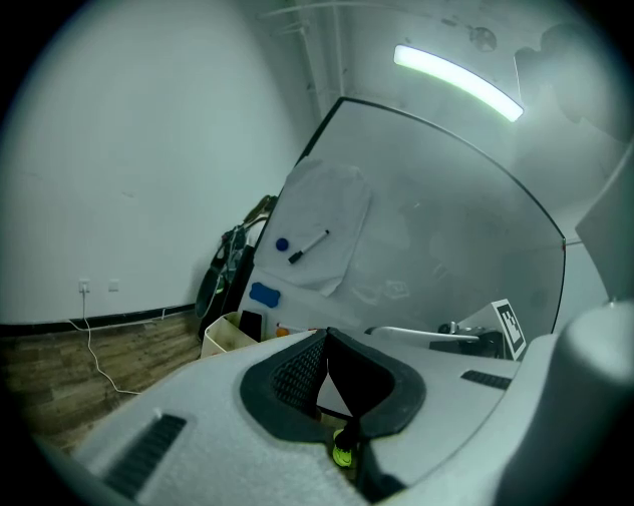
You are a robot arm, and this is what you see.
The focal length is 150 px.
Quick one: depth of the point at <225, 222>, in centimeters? Estimated at 149 cm.
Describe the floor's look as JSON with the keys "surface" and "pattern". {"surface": "floor", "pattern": "wood-grain planks"}
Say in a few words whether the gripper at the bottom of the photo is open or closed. Open, with a visible gap
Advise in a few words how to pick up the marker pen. Grip it gently around the barrel
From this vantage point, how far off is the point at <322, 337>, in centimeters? Around 9 cm.
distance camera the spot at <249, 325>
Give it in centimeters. Roughly 30 cm.
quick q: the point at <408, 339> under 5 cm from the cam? No.
